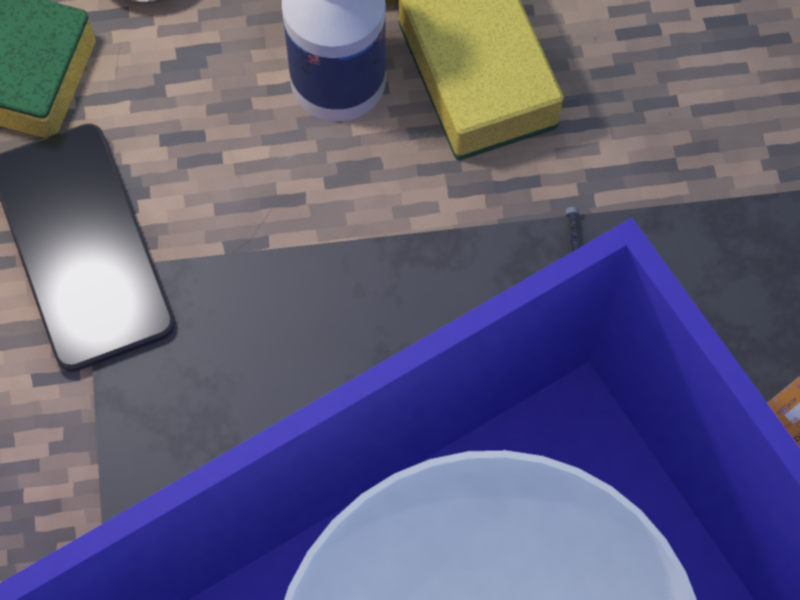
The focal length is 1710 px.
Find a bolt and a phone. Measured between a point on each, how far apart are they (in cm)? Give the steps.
Bolt: pixel (573, 226), depth ≈ 99.7 cm
Phone: pixel (82, 248), depth ≈ 98.7 cm
Difference across the image ≈ 28.5 cm
Depth difference = 99.7 - 98.7 = 1.0 cm
Distance = sqrt(difference across the image^2 + depth difference^2) = sqrt(28.5^2 + 1.0^2) = 28.5 cm
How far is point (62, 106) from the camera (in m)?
1.019
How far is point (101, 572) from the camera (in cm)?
78.7
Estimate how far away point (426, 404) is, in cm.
85.4
